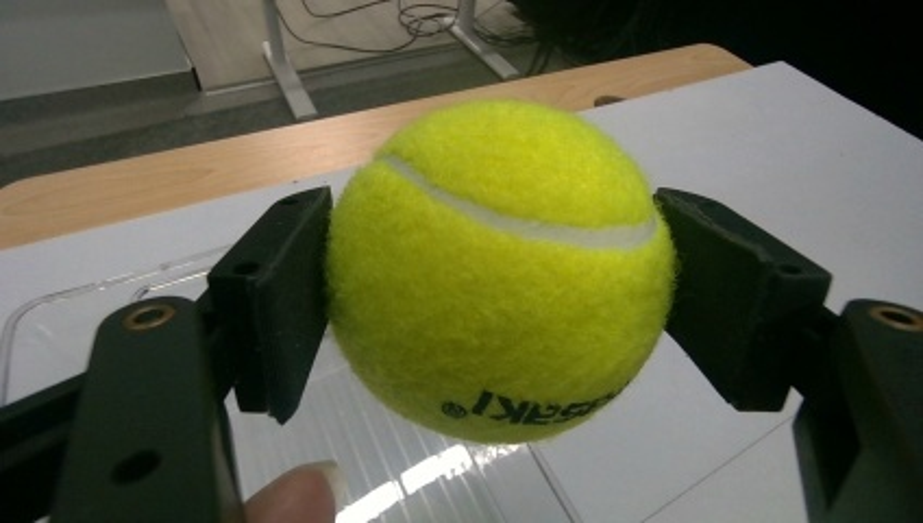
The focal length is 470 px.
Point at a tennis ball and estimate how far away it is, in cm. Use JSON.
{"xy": [501, 247], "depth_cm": 7.7}
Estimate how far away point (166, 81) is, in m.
1.521
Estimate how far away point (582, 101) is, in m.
0.518
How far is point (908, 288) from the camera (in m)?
0.349
